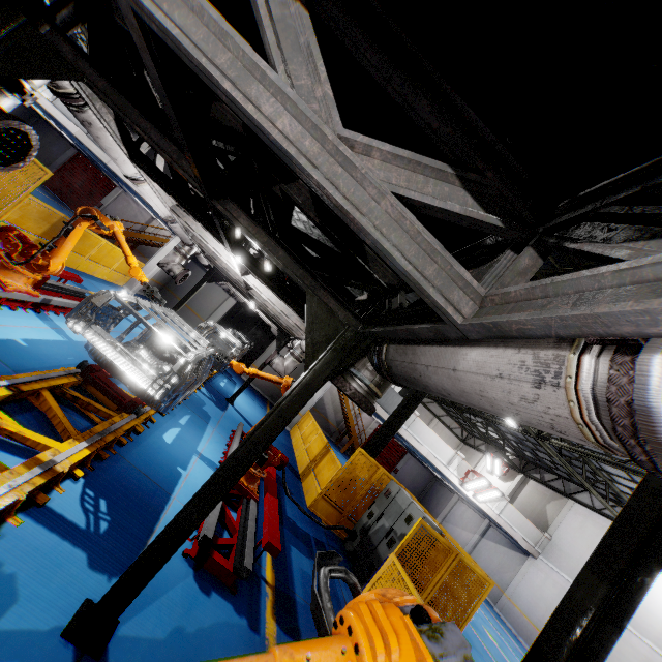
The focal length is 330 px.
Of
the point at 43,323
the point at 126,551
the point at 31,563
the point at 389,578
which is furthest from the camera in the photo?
the point at 43,323

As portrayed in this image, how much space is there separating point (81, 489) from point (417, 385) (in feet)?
13.8

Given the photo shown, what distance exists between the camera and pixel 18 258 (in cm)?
612

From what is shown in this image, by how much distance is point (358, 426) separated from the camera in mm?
29641

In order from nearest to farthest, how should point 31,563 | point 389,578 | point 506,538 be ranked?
point 31,563
point 389,578
point 506,538

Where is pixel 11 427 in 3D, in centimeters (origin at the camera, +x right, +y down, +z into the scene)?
(-355, 108, 368)

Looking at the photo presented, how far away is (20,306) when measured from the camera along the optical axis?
6.57m

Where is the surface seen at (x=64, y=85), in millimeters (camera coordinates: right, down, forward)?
(-2934, -2706, 3646)

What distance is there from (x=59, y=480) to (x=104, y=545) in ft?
2.92

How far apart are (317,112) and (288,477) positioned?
35.3 ft

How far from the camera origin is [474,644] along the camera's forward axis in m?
10.6

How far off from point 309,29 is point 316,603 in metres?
2.20

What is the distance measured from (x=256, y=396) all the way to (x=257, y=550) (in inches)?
522

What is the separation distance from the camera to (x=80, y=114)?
410 centimetres

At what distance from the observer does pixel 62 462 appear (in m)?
3.73

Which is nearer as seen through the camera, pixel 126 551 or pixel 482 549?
pixel 126 551

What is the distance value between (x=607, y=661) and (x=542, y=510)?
7840mm

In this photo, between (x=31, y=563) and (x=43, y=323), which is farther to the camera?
(x=43, y=323)

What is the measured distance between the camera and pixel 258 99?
4.52 feet

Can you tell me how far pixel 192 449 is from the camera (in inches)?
278

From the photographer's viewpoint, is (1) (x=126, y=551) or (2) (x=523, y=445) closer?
(1) (x=126, y=551)

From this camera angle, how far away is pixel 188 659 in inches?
126

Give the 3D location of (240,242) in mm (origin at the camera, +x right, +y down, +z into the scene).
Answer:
(-1410, -1378, 5156)
